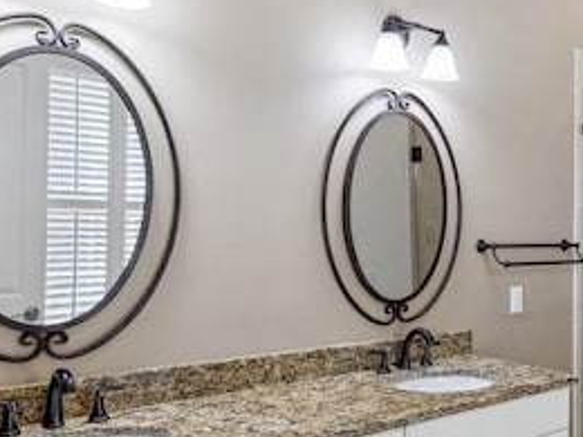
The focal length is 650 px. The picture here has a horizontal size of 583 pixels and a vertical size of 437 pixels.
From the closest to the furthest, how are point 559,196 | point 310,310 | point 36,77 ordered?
point 36,77 → point 310,310 → point 559,196

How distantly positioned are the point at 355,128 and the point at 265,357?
84 cm

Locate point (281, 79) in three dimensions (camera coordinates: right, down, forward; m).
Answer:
(-0.02, -0.44, 2.16)

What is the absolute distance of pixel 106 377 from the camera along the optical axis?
72.2 inches

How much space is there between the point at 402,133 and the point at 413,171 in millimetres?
148

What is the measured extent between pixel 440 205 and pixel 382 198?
0.29 m

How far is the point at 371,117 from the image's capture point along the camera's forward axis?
2342 millimetres

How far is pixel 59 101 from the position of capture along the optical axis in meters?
1.85

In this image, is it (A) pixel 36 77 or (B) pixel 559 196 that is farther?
(B) pixel 559 196

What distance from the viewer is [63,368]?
1.82m

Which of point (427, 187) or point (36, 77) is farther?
point (427, 187)

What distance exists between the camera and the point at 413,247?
7.91 ft

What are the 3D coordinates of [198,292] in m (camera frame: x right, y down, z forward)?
(-0.25, 0.22, 2.00)

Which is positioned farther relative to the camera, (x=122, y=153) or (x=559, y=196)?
(x=559, y=196)

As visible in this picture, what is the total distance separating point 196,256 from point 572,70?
200 cm

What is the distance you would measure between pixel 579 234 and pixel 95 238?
2.12 metres

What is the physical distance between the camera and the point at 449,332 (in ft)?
8.13

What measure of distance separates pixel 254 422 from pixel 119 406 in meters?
0.39

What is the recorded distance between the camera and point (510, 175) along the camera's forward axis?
269cm

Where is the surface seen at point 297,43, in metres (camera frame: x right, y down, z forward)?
(0.04, -0.57, 2.20)

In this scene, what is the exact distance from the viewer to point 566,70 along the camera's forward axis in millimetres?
2892

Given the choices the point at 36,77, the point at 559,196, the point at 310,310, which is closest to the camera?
the point at 36,77

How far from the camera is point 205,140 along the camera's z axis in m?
2.03
